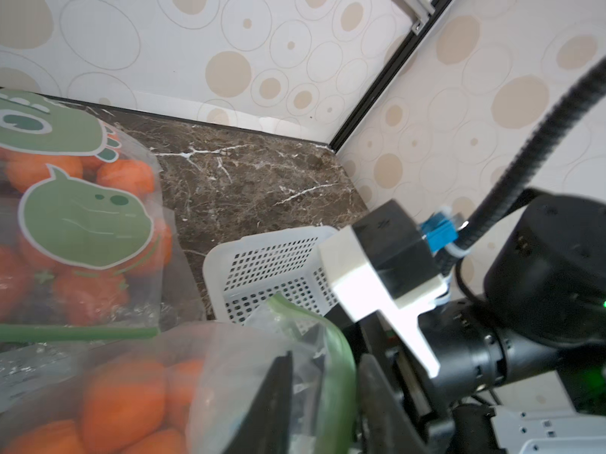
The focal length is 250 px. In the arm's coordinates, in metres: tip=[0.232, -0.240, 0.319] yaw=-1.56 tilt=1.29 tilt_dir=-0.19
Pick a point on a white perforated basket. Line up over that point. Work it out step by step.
White perforated basket: pixel (261, 265)
Spot straight below the gripper: (322, 370)
Error right in the picture ≈ 0.052 m (as if seen from straight overhead; perspective puts the point's pixel left of the landing spot)
Error up in the picture ≈ 0.211 m
Picture right, in the arm's axes = (cos(yaw), sin(yaw)) = (cos(-1.56), sin(-1.56)) = (0.011, -1.000)
Picture up, in the arm's axes = (-sin(yaw), cos(yaw)) = (1.000, 0.011)
Move = error right × picture right + error up × picture up = 0.052 × (0.011, -1.000) + 0.211 × (1.000, 0.011) = (0.212, -0.050) m
New position = tip + move = (0.232, -0.240) + (0.212, -0.050) = (0.444, -0.290) m
Length of the move = √(0.212² + (-0.050)²) = 0.218 m
Lined up before moving (within 0.02 m)? 0.218 ≥ 0.02, so no
